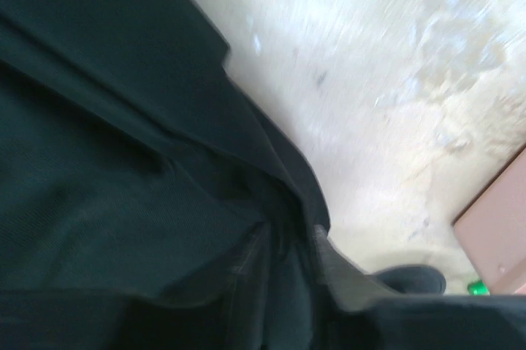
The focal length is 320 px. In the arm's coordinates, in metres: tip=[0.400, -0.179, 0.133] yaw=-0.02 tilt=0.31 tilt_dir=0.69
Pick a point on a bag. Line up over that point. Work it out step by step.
Bag: at (164, 251)
Spot straight below the gripper: (264, 143)
Error right in the image: about -0.084 m
Error up in the image: about -0.087 m
Image right, in the arm's axes = (cos(yaw), sin(yaw)) = (cos(-0.02), sin(-0.02)) = (1.000, -0.020)
Image up, in the arm's axes = (-sin(yaw), cos(yaw)) = (0.020, 1.000)
Move = error right * image right + error up * image up = -0.084 * (1.000, -0.020) + (-0.087) * (0.020, 1.000) = (-0.086, -0.085) m
New position = tip + move = (0.400, -0.179) + (-0.086, -0.085) = (0.314, -0.264) m
Length of the move = sqrt((-0.086)^2 + (-0.085)^2) = 0.121 m
Lined up already (within 0.02 m)? 0.121 >= 0.02, so no
